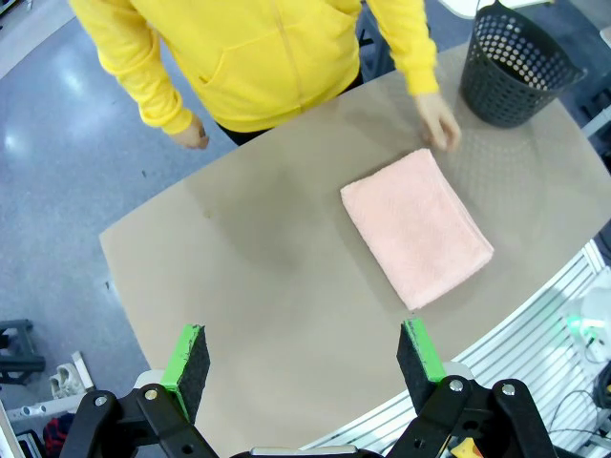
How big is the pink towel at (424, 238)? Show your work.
Actual size ~ 25.1 cm
Edges: (380, 170), (455, 286)
Size in the image = sqrt((455 - 380)**2 + (286 - 170)**2) = 138 px
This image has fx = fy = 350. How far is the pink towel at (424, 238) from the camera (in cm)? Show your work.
Depth = focal length * actual size / size in the image = 350 * 25.1 / 138 = 63.7 cm
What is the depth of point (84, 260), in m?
1.610
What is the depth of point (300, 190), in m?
0.692
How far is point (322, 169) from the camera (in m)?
0.700
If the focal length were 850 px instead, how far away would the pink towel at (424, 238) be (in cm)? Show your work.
Depth = focal length * actual size / size in the image = 850 * 25.1 / 138 = 154.6 cm
